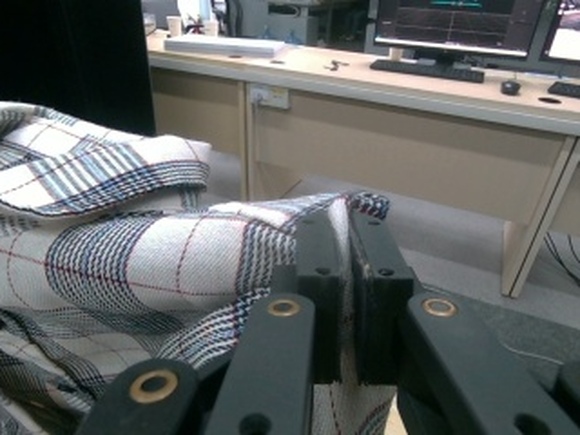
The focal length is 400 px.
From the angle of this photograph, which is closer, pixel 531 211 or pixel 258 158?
pixel 531 211

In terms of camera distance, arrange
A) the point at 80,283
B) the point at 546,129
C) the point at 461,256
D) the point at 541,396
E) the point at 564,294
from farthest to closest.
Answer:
the point at 461,256, the point at 564,294, the point at 546,129, the point at 80,283, the point at 541,396

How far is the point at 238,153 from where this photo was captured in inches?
71.42

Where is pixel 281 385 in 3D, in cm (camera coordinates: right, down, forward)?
(-0.1, 2.2, 5.3)

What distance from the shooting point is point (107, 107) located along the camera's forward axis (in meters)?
1.462

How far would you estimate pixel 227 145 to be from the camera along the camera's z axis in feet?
5.966

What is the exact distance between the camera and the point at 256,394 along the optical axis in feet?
0.168

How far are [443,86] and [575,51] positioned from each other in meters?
0.514

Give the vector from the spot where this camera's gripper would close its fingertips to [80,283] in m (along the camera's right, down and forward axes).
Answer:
(-0.088, 0.017, 0.033)

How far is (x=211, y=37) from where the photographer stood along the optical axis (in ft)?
6.089

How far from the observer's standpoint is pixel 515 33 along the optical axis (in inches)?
58.20

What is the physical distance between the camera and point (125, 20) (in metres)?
1.281

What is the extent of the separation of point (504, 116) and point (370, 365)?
137.7 centimetres

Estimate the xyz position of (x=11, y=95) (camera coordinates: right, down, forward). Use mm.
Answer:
(-937, -412, 1344)

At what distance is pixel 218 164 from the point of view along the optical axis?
253.2 centimetres

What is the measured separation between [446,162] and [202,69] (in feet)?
3.461

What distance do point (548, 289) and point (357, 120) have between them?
1.054 m

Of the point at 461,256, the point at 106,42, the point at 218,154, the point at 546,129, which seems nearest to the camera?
the point at 546,129

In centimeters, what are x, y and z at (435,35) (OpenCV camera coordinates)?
(59.7, -74.5, 159.0)

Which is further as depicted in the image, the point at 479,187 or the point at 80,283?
the point at 479,187

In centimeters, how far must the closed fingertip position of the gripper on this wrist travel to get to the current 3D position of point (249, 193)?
179.4

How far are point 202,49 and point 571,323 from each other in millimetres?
1857

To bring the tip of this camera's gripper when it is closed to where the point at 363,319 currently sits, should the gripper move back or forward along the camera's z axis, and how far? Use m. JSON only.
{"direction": "back", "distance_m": 0.032}

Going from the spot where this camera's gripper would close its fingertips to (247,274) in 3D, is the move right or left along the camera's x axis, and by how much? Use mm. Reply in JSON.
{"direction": "left", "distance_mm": 24}

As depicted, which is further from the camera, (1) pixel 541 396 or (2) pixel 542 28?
(2) pixel 542 28

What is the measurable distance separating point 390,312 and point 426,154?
1.444 metres

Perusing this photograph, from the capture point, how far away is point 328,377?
8.2 cm
